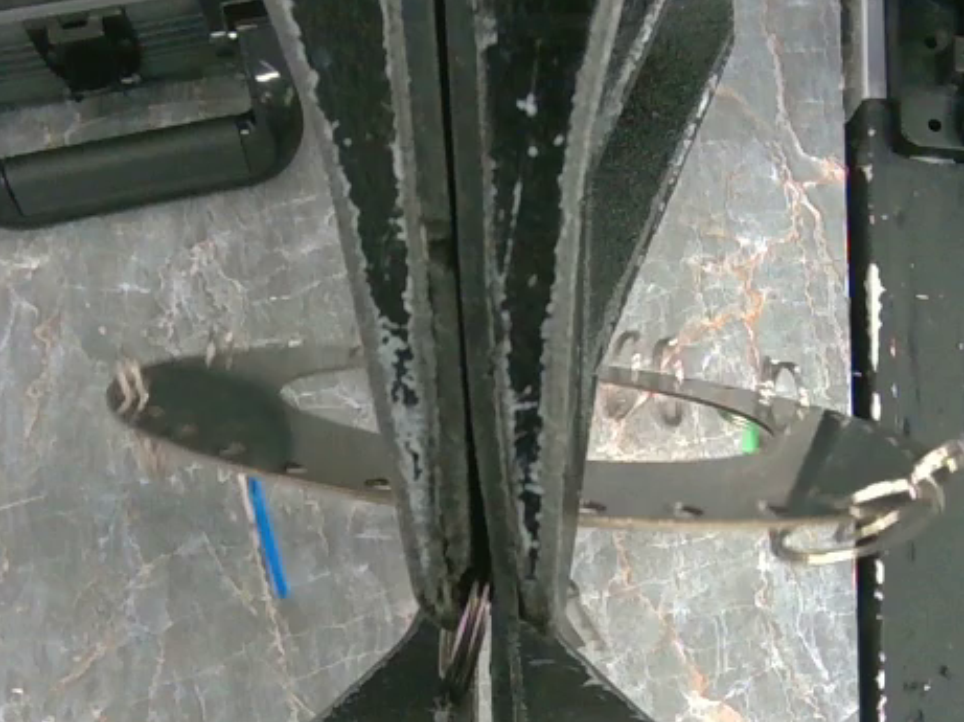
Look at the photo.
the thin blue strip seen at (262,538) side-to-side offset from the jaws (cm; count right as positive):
-8.5
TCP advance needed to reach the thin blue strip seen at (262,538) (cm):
11.5
